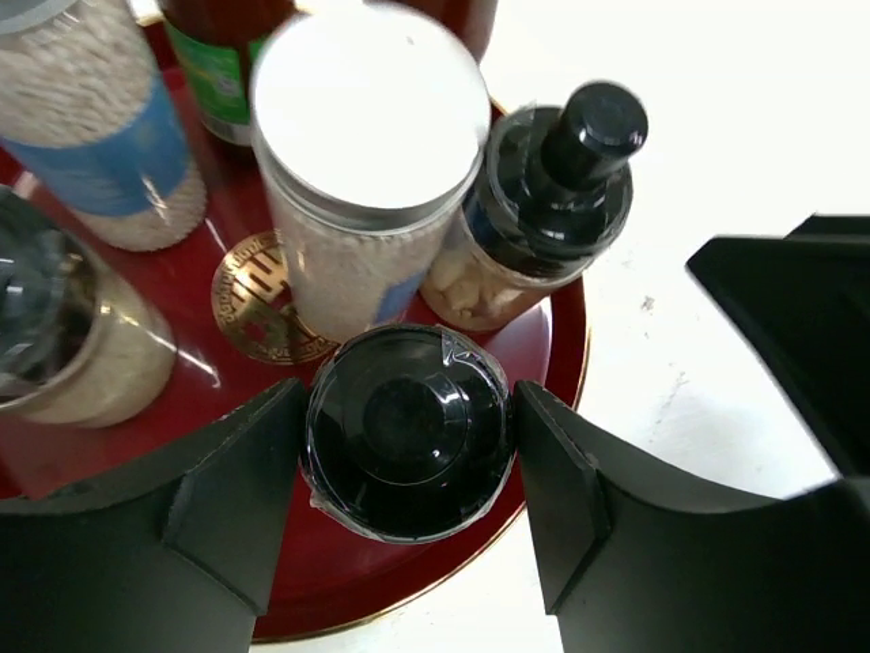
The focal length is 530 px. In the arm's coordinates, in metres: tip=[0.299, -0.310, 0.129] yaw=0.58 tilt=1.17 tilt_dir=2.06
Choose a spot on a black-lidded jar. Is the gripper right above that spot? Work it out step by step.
Black-lidded jar: pixel (409, 448)
Where the gripper would land: (408, 393)
Offset right in the image ≈ -0.003 m
Offset up in the image ≈ -0.017 m
Image right, in the arm's axes = (cos(yaw), sin(yaw)) = (cos(0.58), sin(0.58)) = (0.836, 0.548)
Image up, in the arm's axes = (-sin(yaw), cos(yaw)) = (-0.548, 0.836)
Move = offset right · image right + offset up · image up = -0.003 · (0.836, 0.548) + (-0.017) · (-0.548, 0.836) = (0.007, -0.016) m
New position = tip + move = (0.299, -0.310) + (0.007, -0.016) = (0.306, -0.326) m
Distance to move = √(0.007² + (-0.016)²) = 0.017 m
Lined up (within 0.02 m)? 0.017 < 0.02, so yes
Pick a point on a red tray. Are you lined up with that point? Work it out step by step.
Red tray: pixel (340, 578)
Where the gripper would land: (408, 393)
Offset right in the image ≈ -0.010 m
Offset up in the image ≈ -0.066 m
Image right, in the arm's axes = (cos(yaw), sin(yaw)) = (cos(0.58), sin(0.58)) = (0.836, 0.548)
Image up, in the arm's axes = (-sin(yaw), cos(yaw)) = (-0.548, 0.836)
Move = offset right · image right + offset up · image up = -0.010 · (0.836, 0.548) + (-0.066) · (-0.548, 0.836) = (0.028, -0.061) m
New position = tip + move = (0.299, -0.310) + (0.028, -0.061) = (0.327, -0.371) m
Distance to move = √(0.028² + (-0.061)²) = 0.067 m
Lined up (within 0.02 m)? 0.067 ≥ 0.02, so no
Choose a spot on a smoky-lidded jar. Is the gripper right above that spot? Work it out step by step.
Smoky-lidded jar: pixel (548, 203)
Where the gripper would land: (408, 393)
Offset right in the image ≈ 0.045 m
Offset up in the image ≈ 0.063 m
Image right, in the arm's axes = (cos(yaw), sin(yaw)) = (cos(0.58), sin(0.58)) = (0.836, 0.548)
Image up, in the arm's axes = (-sin(yaw), cos(yaw)) = (-0.548, 0.836)
Move = offset right · image right + offset up · image up = 0.045 · (0.836, 0.548) + 0.063 · (-0.548, 0.836) = (0.003, 0.077) m
New position = tip + move = (0.299, -0.310) + (0.003, 0.077) = (0.302, -0.233) m
Distance to move = √(0.003² + 0.077²) = 0.077 m
Lined up (within 0.02 m)? 0.077 ≥ 0.02, so no
